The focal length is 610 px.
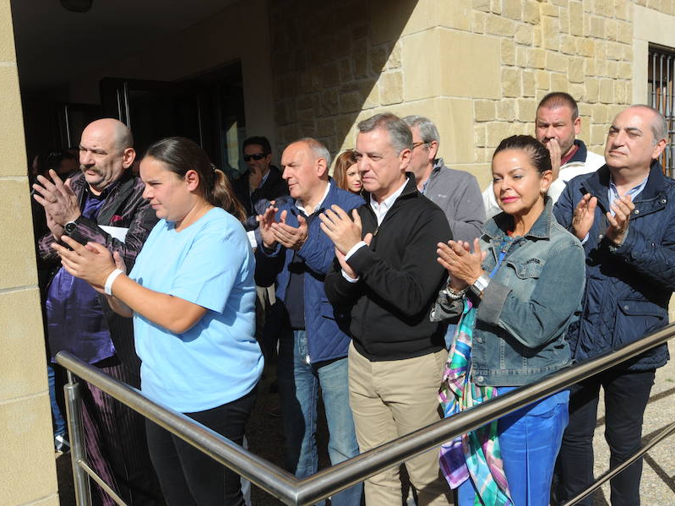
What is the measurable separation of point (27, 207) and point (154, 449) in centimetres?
107

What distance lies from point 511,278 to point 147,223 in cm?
168

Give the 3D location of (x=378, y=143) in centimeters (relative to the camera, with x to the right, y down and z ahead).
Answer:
(17, -46, 251)

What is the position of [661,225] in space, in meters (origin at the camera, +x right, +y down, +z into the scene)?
(1.34, -0.11, 2.48)

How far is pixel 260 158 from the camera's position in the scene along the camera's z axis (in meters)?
5.13

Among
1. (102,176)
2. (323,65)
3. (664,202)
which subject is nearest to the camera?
(664,202)

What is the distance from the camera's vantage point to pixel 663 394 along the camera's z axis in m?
4.99

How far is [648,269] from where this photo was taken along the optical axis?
92.7 inches

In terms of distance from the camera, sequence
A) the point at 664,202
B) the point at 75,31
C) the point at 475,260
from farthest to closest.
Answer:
the point at 75,31
the point at 664,202
the point at 475,260

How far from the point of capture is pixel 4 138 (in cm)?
235

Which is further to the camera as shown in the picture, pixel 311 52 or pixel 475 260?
pixel 311 52

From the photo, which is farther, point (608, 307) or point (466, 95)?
point (466, 95)

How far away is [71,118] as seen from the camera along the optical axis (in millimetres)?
10371

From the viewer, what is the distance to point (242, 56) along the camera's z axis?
250 inches

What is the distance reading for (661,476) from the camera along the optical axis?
12.0 feet

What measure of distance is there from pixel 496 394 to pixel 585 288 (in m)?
0.81

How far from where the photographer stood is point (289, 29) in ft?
19.0

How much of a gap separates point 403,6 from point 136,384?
11.3ft

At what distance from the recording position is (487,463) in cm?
225

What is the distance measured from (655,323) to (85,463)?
7.60 feet

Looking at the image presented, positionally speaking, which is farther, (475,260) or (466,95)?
(466,95)

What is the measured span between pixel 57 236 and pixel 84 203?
0.35 metres

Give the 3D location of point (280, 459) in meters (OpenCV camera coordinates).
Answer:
(-0.37, 1.34, 3.95)
